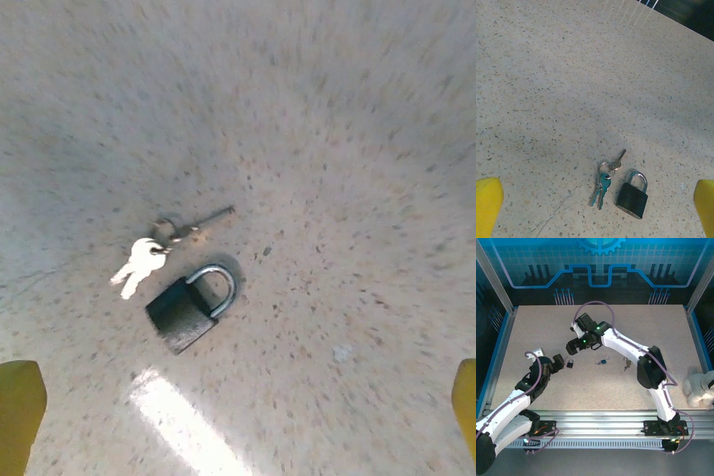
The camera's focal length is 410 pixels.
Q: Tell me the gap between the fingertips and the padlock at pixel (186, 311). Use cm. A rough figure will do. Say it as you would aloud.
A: thirteen centimetres
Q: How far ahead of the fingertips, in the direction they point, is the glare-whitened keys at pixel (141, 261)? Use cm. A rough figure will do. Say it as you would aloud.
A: thirteen centimetres
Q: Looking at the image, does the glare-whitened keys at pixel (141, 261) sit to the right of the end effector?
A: no
